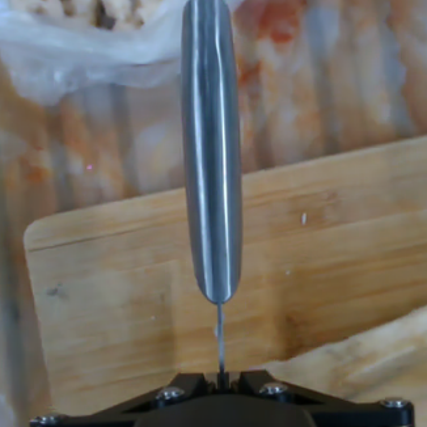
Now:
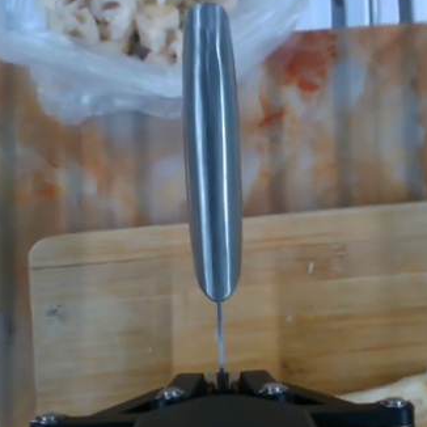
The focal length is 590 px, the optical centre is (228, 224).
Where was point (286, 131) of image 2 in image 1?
[264, 86]
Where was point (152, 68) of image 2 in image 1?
[120, 36]
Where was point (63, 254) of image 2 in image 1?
[56, 234]
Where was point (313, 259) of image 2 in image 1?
[306, 210]
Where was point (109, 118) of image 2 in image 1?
[85, 93]
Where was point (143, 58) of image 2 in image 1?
[110, 28]
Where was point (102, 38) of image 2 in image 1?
[68, 13]
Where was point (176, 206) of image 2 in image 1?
[163, 175]
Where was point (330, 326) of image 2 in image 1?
[330, 275]
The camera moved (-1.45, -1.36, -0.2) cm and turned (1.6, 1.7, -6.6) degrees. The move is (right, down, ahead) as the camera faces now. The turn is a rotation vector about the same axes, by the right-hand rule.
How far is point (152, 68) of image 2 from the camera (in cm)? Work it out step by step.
Match in image 1: (120, 36)
Lens distortion: small
Corrected for the turn = (120, 36) rotated by (-1.6, -1.7, 6.6) degrees = (124, 41)
Disparity in x = 124 - 152 = -28 px
Pixels from centre = 124 - 228 = -104 px
Depth = (focal length × move right - pixels from centre × move ahead) / disparity = (590 × (-1.45) - (-104) × (-0.2)) / (-28) = (-855.5 - 20.8) / (-28) = -876.3 / (-28) = 31.3 cm
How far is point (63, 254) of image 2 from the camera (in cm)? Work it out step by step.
Match in image 1: (56, 234)
Lens distortion: small
Corrected for the turn = (56, 234) rotated by (-1.6, -1.7, 6.6) degrees = (36, 230)
Disparity in x = 36 - 63 = -27 px
Pixels from centre = 36 - 228 = -192 px
Depth = (focal length × move right - pixels from centre × move ahead) / disparity = (590 × (-1.45) - (-192) × (-0.2)) / (-27) = (-855.5 - 38.4) / (-27) = -893.9 / (-27) = 33.1 cm
